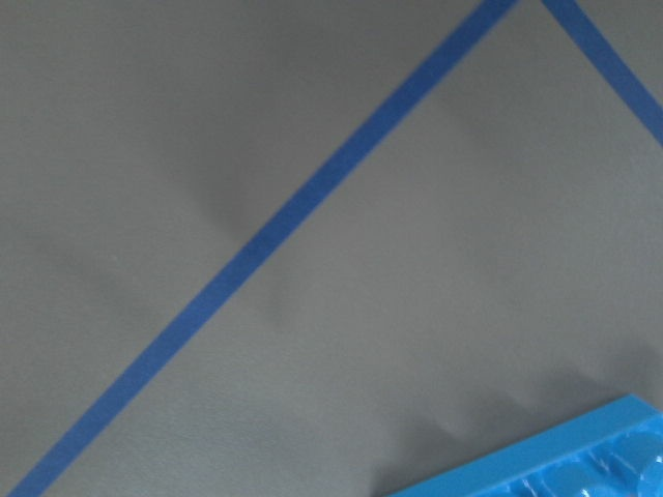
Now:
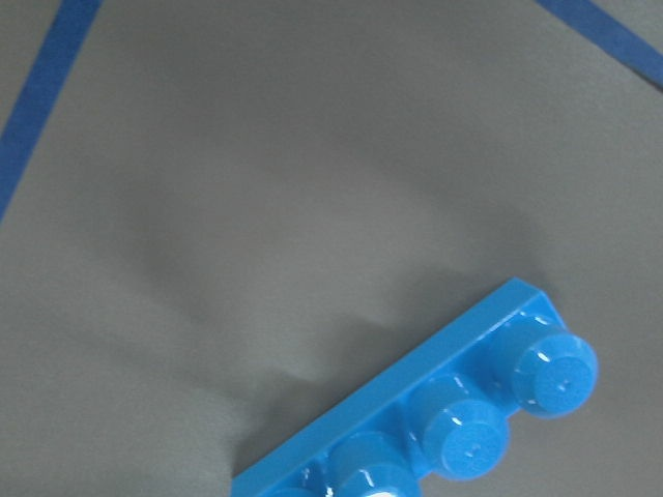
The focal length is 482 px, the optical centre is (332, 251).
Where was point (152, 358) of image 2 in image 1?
[343, 385]
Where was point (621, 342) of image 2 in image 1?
out of view
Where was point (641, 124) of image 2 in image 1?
out of view
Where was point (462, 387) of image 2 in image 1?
[587, 473]
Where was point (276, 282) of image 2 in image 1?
[456, 350]
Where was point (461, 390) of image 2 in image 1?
[587, 475]
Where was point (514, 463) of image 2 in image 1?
out of view
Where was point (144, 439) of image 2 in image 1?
[311, 449]
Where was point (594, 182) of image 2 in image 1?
out of view
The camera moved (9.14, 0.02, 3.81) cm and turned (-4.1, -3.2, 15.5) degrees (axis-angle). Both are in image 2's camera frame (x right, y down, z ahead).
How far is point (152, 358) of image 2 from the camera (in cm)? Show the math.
Same point in image 1: (343, 385)
Lens distortion: small
Without the rotation = (343, 385) rotated by (4.1, 3.2, -15.5) degrees = (400, 338)
Parallax in x = 400 - 152 = 248 px
Pixels from centre = 400 - 332 = 68 px
Depth = (focal length * move right - pixels from centre * move ahead) / parallax = (482 * 9.14 - 68 * 3.81) / 248 = (4405.48 - 259.08) / 248 = 4146.4 / 248 = 16.7 cm
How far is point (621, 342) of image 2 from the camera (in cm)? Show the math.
Same point in image 1: out of view, so can't triangulate
Depth by eye ~ 18.6 cm
